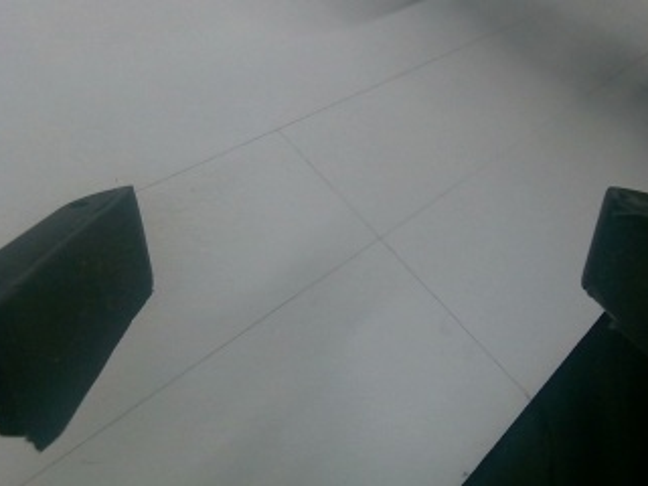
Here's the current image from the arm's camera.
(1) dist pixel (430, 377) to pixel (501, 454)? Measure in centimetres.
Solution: 4.4 cm
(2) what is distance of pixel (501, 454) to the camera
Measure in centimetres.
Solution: 19.0 cm
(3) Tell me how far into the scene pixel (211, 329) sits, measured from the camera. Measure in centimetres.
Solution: 19.8 cm
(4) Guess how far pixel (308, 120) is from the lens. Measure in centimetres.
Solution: 27.6 cm
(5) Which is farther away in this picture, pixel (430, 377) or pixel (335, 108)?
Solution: pixel (335, 108)
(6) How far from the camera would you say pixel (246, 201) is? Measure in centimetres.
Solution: 23.7 cm
